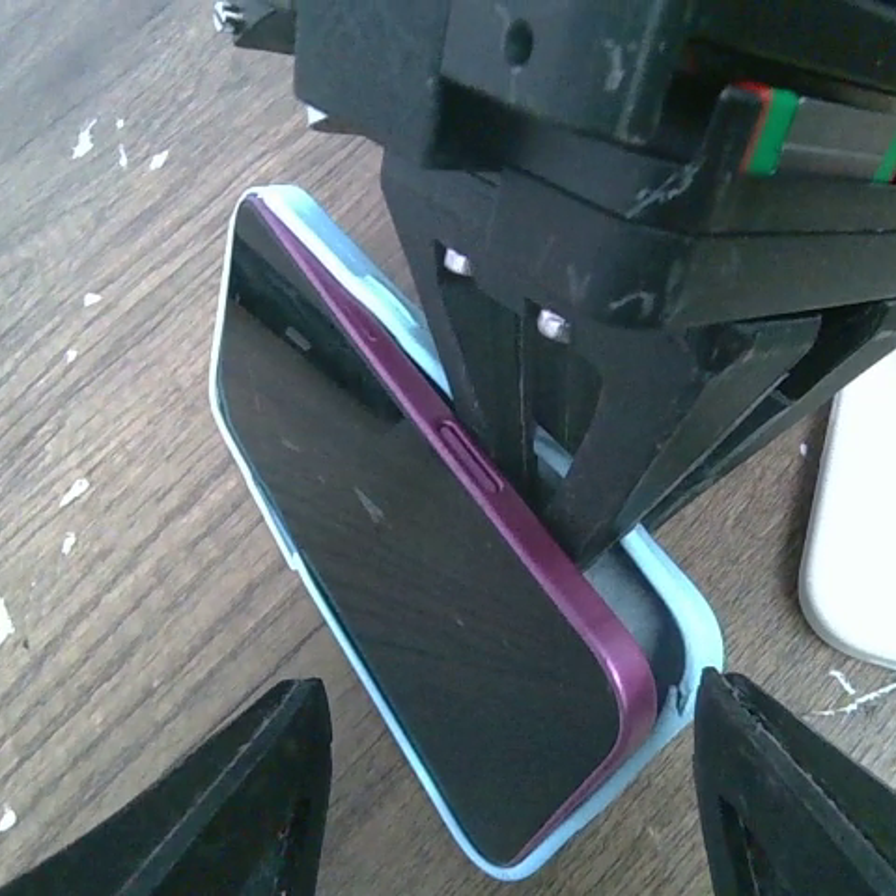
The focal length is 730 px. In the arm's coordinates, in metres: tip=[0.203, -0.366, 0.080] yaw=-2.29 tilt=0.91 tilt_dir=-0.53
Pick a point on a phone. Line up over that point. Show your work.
Phone: at (523, 676)
Going straight down, the gripper lands at: (551, 738)
Gap right in the image ≈ -0.004 m
Gap up in the image ≈ 0.009 m
Image right, in the arm's axes = (cos(yaw), sin(yaw)) = (cos(-2.29), sin(-2.29)) = (-0.659, -0.752)
Image up, in the arm's axes = (-sin(yaw), cos(yaw)) = (0.752, -0.659)
Move = gap right × image right + gap up × image up = -0.004 × (-0.659, -0.752) + 0.009 × (0.752, -0.659) = (0.009, -0.003) m
Target = tip + move = (0.203, -0.366) + (0.009, -0.003) = (0.212, -0.369) m
Length of the move = √(0.009² + (-0.003)²) = 0.009 m
Lined up before moving (within 0.02 m)? 0.009 < 0.02, so yes
